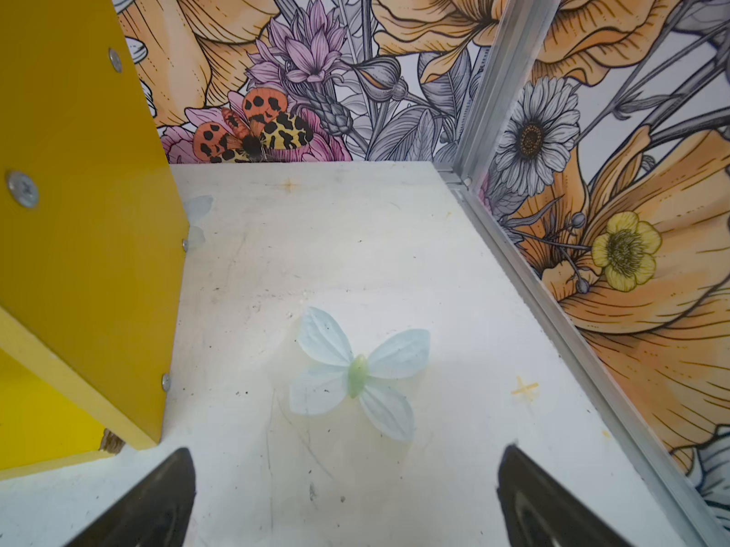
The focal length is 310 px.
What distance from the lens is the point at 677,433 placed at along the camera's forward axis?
0.253 meters

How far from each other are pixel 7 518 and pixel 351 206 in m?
0.329

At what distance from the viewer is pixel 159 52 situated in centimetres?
32.0

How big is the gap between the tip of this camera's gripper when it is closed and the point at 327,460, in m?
0.102

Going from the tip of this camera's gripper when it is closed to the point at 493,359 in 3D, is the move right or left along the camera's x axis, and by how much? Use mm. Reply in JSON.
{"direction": "right", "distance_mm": 106}

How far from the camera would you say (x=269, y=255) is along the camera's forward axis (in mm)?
285

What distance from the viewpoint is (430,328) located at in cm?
25.4

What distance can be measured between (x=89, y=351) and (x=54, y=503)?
104 mm

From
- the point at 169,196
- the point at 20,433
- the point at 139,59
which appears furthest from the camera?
the point at 139,59

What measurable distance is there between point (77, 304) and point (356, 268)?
0.204m

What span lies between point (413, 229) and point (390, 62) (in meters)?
0.196

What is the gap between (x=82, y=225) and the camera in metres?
0.120

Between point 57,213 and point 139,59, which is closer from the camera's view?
point 57,213

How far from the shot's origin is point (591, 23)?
31.4cm

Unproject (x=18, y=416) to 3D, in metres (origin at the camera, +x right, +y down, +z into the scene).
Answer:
(-0.198, 0.076, 0.158)

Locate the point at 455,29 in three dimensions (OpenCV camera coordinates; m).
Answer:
(0.102, -0.262, 0.374)

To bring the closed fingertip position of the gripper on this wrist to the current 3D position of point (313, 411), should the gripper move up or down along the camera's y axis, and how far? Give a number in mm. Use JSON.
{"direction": "down", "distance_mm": 30}

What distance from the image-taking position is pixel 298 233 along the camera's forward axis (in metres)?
0.310

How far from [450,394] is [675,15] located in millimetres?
312

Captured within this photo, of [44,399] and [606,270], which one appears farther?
[606,270]

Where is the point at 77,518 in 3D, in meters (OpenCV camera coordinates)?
(-0.149, 0.119, 0.143)

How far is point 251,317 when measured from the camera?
0.773 ft

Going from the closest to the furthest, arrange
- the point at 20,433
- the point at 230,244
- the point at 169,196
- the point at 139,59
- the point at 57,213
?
the point at 57,213, the point at 20,433, the point at 169,196, the point at 230,244, the point at 139,59

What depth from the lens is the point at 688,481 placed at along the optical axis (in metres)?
0.245

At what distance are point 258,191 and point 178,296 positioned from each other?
0.156 metres

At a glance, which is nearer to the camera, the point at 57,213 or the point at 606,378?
the point at 57,213

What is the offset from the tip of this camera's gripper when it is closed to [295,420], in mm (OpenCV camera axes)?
(-38, 33, 99)
